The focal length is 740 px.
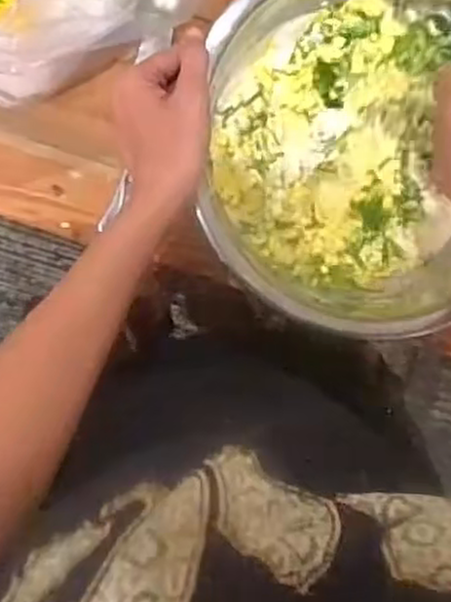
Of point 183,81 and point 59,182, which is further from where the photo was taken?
point 59,182

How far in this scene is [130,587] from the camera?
0.231 meters

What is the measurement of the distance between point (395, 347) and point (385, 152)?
0.586 feet

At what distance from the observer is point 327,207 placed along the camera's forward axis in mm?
588

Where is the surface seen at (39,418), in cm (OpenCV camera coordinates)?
(-9.2, 5.6, 38.4)

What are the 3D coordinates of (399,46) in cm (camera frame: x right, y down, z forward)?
(13.1, -19.2, 52.9)

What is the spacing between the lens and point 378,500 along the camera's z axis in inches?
11.99

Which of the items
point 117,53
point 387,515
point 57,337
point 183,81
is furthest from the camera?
point 117,53

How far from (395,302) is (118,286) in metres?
0.251

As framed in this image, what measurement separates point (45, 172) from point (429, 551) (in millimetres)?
425

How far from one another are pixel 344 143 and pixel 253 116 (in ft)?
0.275

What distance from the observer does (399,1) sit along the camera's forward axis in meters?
0.540

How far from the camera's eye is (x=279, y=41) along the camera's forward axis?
0.553 meters

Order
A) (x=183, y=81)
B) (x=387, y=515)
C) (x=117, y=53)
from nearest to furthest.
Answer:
(x=387, y=515), (x=183, y=81), (x=117, y=53)

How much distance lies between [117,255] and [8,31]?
0.141 m

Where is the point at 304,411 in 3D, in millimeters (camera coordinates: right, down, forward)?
(69, 93, 661)

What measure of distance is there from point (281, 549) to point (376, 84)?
38.8 cm

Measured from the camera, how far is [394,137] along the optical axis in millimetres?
575

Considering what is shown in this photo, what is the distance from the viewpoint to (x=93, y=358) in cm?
41.2

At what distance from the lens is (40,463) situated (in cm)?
38.4

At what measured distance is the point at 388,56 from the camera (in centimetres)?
53.1
